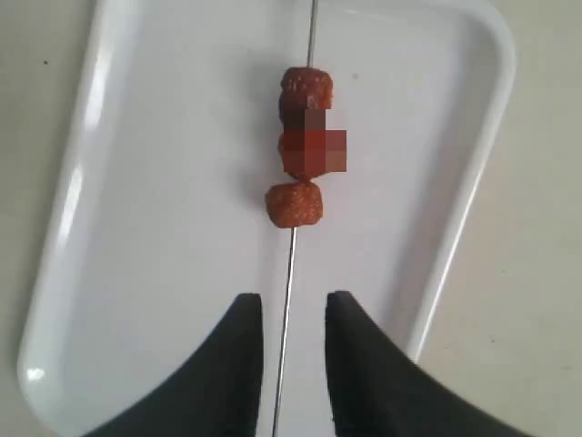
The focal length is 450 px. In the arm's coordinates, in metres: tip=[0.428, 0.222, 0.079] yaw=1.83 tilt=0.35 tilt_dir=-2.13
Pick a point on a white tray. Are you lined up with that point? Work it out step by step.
White tray: at (162, 232)
Where the gripper would land: (337, 253)
Error right in the picture ≈ -0.090 m
Error up in the picture ≈ 0.004 m
Picture right, in the arm's axes = (cos(yaw), sin(yaw)) = (cos(1.83), sin(1.83)) = (-0.256, 0.967)
Picture up, in the arm's axes = (-sin(yaw), cos(yaw)) = (-0.967, -0.256)
Move = error right * picture right + error up * picture up = -0.090 * (-0.256, 0.967) + 0.004 * (-0.967, -0.256) = (0.019, -0.088) m
Target = tip + move = (0.428, 0.222) + (0.019, -0.088) = (0.447, 0.134) m
Distance to move = sqrt(0.019^2 + (-0.088)^2) = 0.090 m
Lined up (within 0.02 m)? 0.090 >= 0.02, so no
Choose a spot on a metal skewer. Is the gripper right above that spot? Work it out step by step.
Metal skewer: at (282, 363)
Where the gripper would land: (337, 253)
Error right in the picture ≈ -0.024 m
Error up in the picture ≈ -0.057 m
Picture right, in the arm's axes = (cos(yaw), sin(yaw)) = (cos(1.83), sin(1.83)) = (-0.256, 0.967)
Picture up, in the arm's axes = (-sin(yaw), cos(yaw)) = (-0.967, -0.256)
Move = error right * picture right + error up * picture up = -0.024 * (-0.256, 0.967) + (-0.057) * (-0.967, -0.256) = (0.061, -0.009) m
Target = tip + move = (0.428, 0.222) + (0.061, -0.009) = (0.489, 0.213) m
Distance to move = sqrt(0.061^2 + (-0.009)^2) = 0.062 m
Lined up (within 0.02 m)? 0.062 >= 0.02, so no
